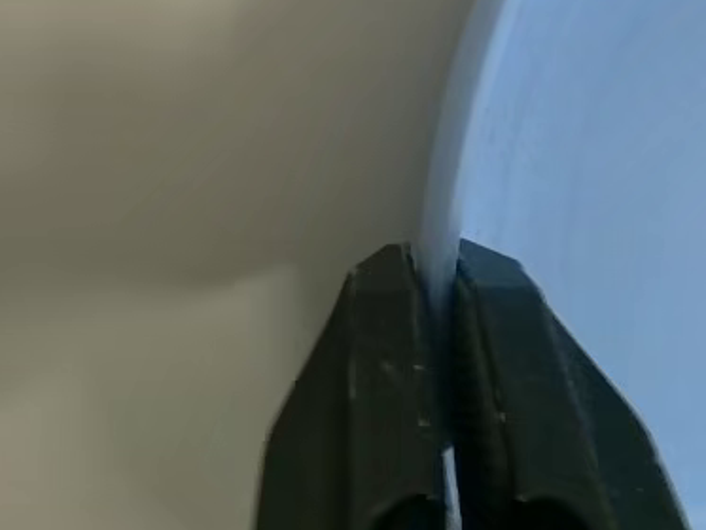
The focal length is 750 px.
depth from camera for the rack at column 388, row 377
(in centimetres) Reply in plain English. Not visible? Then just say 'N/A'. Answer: N/A
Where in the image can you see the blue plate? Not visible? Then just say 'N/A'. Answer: column 697, row 182
